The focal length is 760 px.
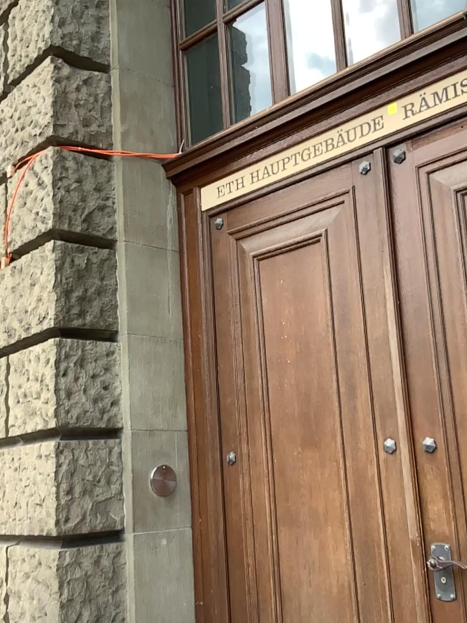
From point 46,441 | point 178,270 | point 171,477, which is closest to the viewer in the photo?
point 46,441

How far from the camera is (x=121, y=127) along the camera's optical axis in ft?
13.9

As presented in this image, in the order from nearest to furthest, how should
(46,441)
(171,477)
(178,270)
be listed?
(46,441) → (171,477) → (178,270)

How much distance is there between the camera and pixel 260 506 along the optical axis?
3.72 meters

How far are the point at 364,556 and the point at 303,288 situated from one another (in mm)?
1268

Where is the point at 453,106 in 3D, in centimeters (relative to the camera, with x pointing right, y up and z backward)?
(92, 85, -324)

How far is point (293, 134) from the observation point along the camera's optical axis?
12.5 ft

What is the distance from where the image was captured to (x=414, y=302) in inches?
129

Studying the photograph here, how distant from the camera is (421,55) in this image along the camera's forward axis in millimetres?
3317

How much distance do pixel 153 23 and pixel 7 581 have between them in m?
3.23

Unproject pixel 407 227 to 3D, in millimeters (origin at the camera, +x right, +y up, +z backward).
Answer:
(754, 363, -3348)

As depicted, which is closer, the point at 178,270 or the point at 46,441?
the point at 46,441

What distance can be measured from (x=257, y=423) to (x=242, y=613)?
0.93m

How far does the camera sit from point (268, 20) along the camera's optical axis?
4.12 metres

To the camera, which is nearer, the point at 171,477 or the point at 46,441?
the point at 46,441

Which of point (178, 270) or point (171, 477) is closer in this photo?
point (171, 477)

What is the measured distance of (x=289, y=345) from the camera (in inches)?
147

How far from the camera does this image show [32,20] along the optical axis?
4.46 m

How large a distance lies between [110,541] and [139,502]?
24cm

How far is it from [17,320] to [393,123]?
2.18 metres

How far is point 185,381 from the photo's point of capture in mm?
4152

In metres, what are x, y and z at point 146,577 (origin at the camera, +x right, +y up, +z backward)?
(-0.44, -1.34, -3.80)

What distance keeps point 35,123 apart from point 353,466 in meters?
2.55
